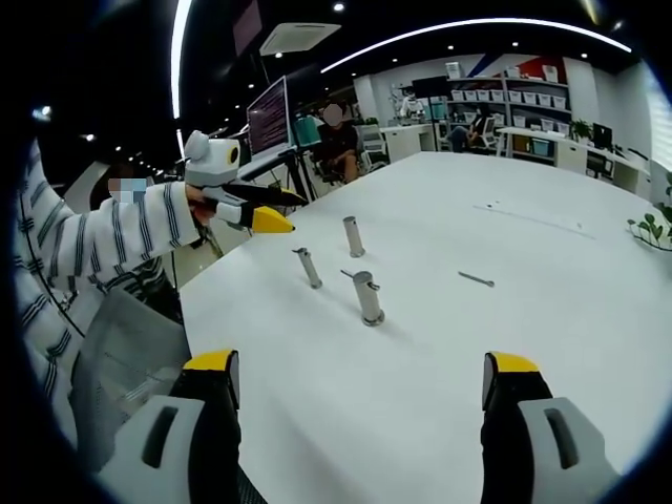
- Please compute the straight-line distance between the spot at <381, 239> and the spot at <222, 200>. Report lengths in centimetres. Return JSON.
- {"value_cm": 26.8}
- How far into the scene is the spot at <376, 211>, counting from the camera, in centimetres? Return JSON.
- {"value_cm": 49.7}
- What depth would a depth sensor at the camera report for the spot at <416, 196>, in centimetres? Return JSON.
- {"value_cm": 52.4}
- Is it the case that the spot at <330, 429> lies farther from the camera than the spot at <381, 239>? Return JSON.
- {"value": false}
